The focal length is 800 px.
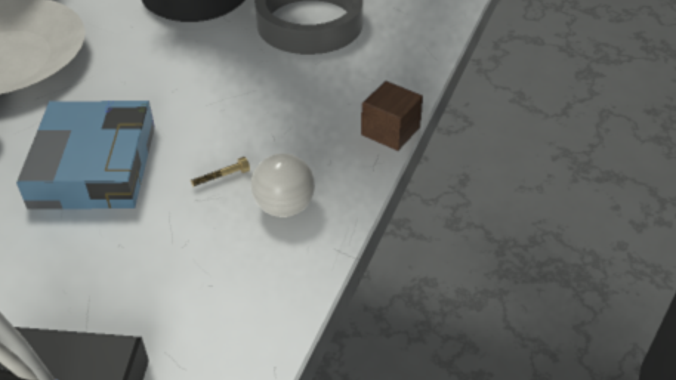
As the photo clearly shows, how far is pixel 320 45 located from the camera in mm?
673

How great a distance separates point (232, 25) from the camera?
71.0cm

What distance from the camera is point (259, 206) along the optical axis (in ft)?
1.743

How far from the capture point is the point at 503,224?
1525 mm

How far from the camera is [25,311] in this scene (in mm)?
491

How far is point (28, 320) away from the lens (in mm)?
486

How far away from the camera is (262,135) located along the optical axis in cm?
60.5

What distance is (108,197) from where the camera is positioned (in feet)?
1.781

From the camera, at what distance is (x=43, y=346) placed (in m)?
0.440

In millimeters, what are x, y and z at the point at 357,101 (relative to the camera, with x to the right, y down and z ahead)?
(15, -71, 634)
